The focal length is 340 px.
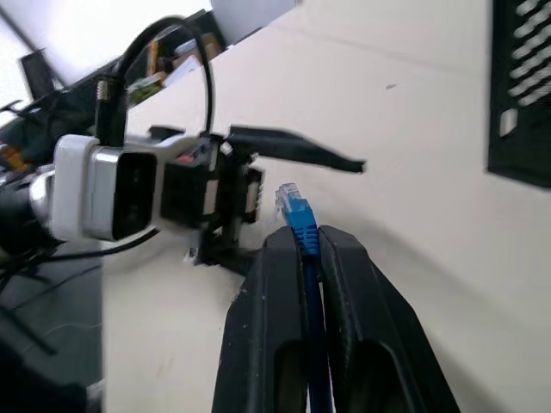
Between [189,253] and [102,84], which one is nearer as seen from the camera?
[102,84]

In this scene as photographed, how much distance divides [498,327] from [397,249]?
0.216 feet

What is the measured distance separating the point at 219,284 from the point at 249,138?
0.112 m

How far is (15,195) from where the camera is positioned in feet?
0.793

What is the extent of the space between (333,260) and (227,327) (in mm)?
27

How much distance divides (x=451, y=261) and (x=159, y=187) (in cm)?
16.8

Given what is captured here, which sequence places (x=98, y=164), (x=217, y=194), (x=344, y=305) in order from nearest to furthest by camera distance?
(x=344, y=305), (x=98, y=164), (x=217, y=194)

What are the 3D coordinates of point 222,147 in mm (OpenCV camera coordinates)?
(-29, -35, 201)

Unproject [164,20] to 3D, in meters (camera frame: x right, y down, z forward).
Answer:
(-0.059, -0.103, 0.186)

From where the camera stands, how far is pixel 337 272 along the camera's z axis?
0.071 m

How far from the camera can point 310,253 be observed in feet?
0.290

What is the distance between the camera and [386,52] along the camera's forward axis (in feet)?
1.258

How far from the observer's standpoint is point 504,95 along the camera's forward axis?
7.21 inches

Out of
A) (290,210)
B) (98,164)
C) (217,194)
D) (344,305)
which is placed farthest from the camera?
(217,194)

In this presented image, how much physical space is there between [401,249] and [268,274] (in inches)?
6.40

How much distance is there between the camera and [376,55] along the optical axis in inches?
15.42

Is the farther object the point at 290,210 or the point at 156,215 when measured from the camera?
the point at 156,215

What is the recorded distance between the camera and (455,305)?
0.584ft

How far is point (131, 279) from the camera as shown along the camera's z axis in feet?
0.954

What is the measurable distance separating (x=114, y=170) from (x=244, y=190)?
0.076 meters

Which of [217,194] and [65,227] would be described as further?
[217,194]

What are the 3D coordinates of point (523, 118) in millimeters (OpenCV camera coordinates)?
(137, -48, 183)

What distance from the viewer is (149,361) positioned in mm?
228
